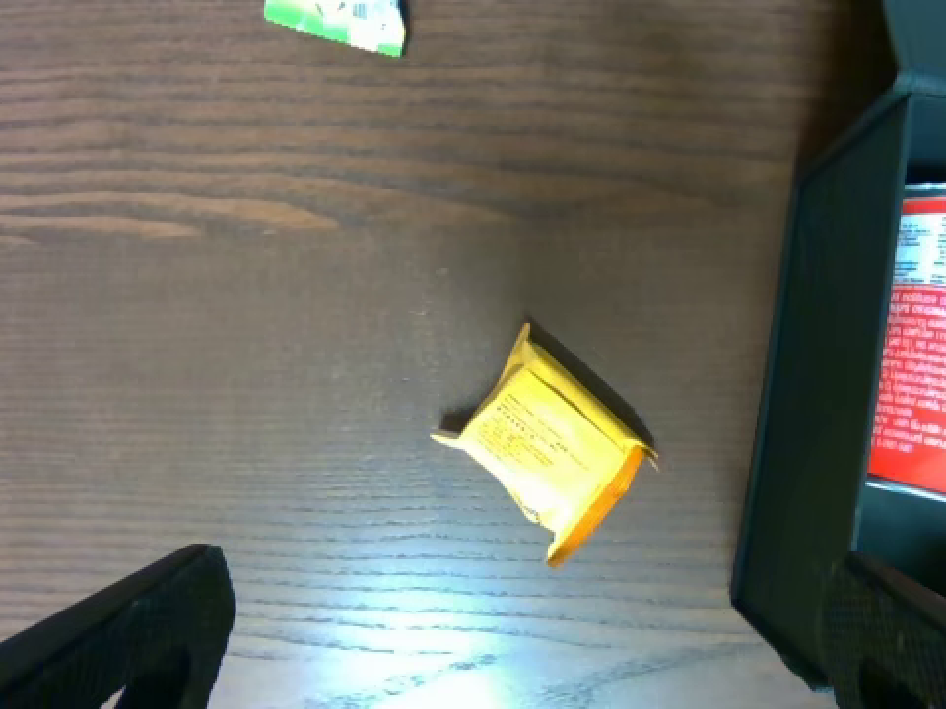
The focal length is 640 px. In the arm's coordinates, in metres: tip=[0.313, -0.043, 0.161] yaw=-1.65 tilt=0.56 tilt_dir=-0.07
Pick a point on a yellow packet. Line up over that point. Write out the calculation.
Yellow packet: at (548, 444)
Where the gripper would land: (520, 486)
Error right in the image ≈ 0.011 m
Error up in the image ≈ 0.016 m
Image right, in the arm's axes = (cos(yaw), sin(yaw)) = (cos(-1.65), sin(-1.65)) = (-0.079, -0.997)
Image up, in the arm's axes = (-sin(yaw), cos(yaw)) = (0.997, -0.079)
Move = error right × image right + error up × image up = 0.011 × (-0.079, -0.997) + 0.016 × (0.997, -0.079) = (0.015, -0.012) m
Target = tip + move = (0.313, -0.043) + (0.015, -0.012) = (0.328, -0.055) m
Distance to move = √(0.015² + (-0.012)²) = 0.019 m
Lined up already (within 0.02 m)? 0.019 < 0.02, so yes
